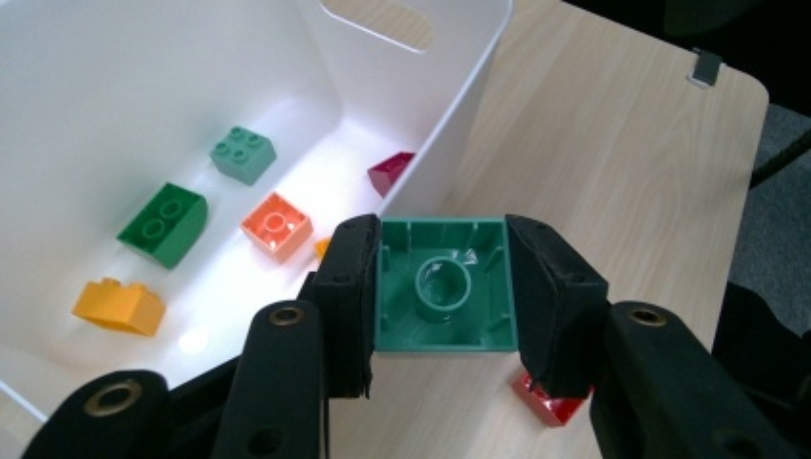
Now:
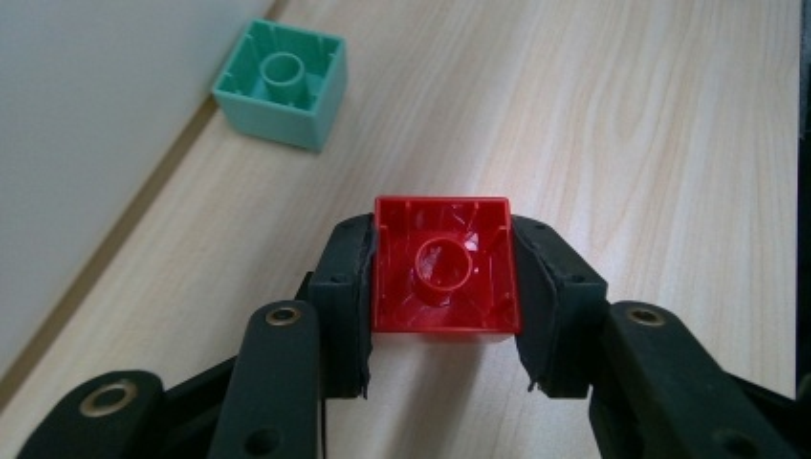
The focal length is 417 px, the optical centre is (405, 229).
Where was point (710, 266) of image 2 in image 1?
hidden
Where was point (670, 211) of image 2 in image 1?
hidden
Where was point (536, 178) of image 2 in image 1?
hidden
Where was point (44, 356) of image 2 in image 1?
hidden
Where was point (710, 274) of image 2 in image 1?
hidden
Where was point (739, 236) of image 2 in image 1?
hidden
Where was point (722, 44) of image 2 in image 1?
[686, 244]
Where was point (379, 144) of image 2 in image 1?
hidden
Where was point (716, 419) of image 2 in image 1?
on the gripper
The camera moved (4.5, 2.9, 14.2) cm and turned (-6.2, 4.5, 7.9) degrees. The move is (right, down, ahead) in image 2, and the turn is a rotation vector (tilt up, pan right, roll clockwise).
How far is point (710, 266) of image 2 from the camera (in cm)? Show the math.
In image 1: hidden, so can't triangulate
Depth ≈ 13.5 cm
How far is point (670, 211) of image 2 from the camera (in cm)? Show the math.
In image 1: hidden, so can't triangulate
Depth ≈ 14.2 cm
